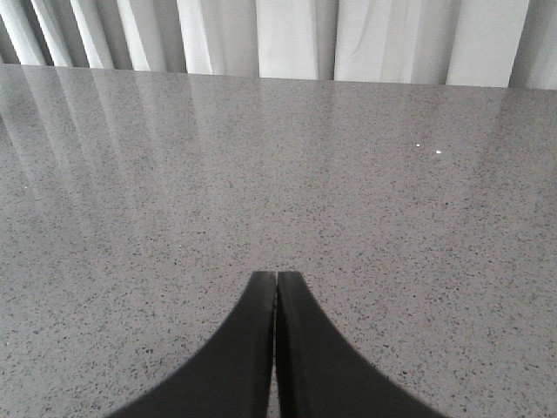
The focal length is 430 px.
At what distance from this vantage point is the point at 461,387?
12.20 inches

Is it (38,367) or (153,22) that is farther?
(153,22)

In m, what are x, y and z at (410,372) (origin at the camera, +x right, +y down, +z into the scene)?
(0.100, 0.128, 0.320)

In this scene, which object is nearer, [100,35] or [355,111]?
[355,111]

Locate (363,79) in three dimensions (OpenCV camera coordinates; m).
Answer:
(0.148, -0.201, 0.727)

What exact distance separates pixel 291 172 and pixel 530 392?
323 millimetres

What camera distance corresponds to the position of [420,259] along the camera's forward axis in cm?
40.7

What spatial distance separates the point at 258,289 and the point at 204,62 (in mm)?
733

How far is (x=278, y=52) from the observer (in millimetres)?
736

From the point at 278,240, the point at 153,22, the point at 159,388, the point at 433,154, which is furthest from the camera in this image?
the point at 153,22

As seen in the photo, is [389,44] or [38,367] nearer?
[38,367]

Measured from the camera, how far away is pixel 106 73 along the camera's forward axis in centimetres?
79.3

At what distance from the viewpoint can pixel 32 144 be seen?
602 millimetres

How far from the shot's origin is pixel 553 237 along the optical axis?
0.425 metres

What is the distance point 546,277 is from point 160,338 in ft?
1.114

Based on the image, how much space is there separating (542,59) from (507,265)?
0.439 metres

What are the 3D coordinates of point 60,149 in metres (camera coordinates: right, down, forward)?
(-0.294, -0.067, 0.590)

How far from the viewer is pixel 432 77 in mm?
723

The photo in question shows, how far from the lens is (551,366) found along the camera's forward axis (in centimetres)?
31.9

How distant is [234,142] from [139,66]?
334 millimetres

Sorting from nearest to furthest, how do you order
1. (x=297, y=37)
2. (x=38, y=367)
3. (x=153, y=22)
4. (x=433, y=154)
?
(x=38, y=367) → (x=433, y=154) → (x=297, y=37) → (x=153, y=22)

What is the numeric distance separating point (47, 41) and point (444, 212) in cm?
75.9

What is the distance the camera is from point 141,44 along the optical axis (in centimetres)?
76.8
